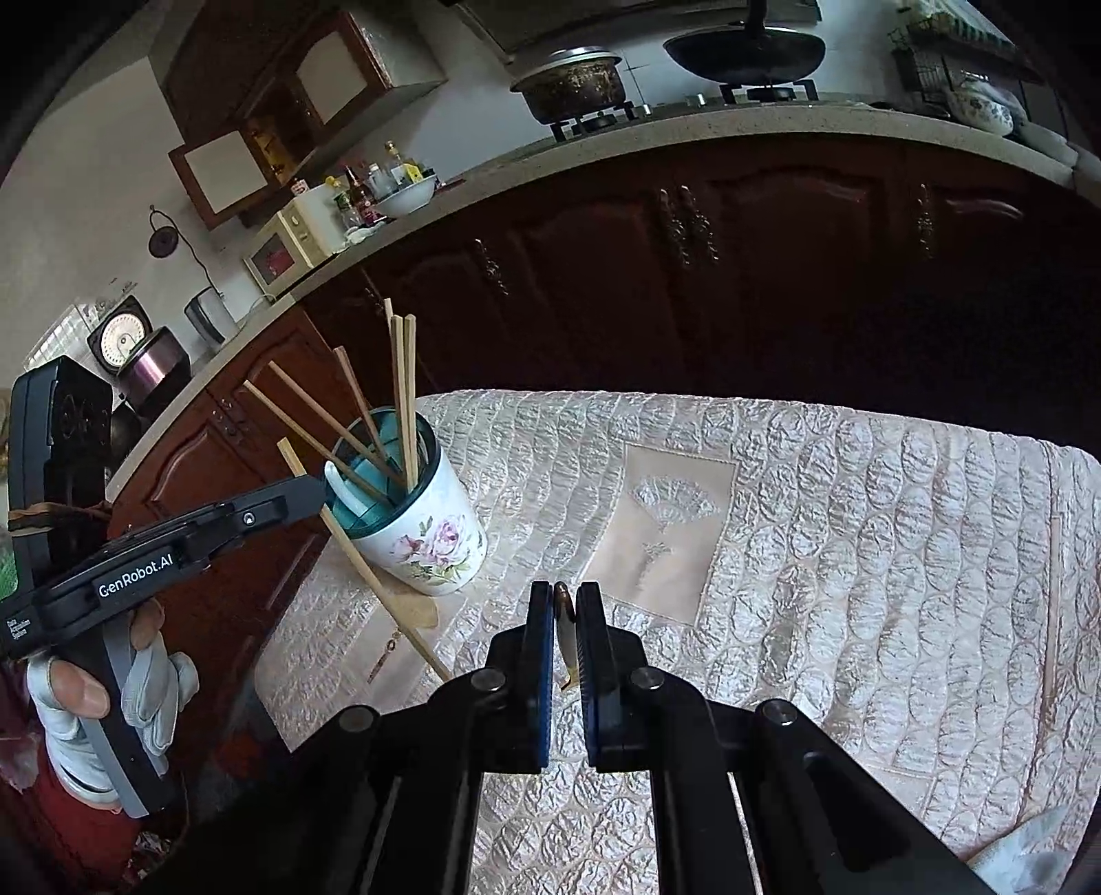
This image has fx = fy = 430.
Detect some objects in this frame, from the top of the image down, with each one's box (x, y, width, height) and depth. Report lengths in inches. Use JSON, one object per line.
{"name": "white bowl", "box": [376, 175, 62, 43], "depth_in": 33.0}
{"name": "microwave oven", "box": [244, 184, 104, 115], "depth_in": 43.9}
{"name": "wooden chopstick", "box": [391, 315, 23, 177], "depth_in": 9.7}
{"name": "white floral utensil holder", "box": [350, 415, 137, 181], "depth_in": 13.2}

